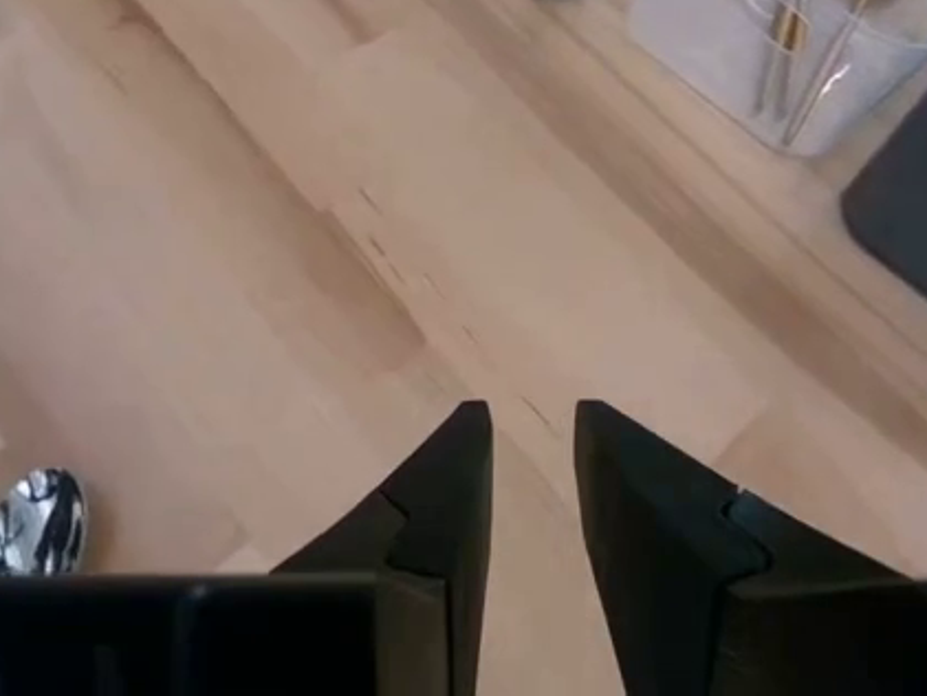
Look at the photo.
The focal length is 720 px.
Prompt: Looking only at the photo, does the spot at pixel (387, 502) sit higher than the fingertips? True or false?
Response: False.

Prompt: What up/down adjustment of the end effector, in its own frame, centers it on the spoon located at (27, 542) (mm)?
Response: The up/down offset of the spoon located at (27, 542) from the tool axis, in the gripper's own frame, is 89 millimetres down.

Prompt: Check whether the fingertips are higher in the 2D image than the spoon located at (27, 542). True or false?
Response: True.

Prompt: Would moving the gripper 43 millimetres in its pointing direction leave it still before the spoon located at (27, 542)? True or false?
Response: true

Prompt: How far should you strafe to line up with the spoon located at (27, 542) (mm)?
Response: For the spoon located at (27, 542): 148 millimetres to the left.

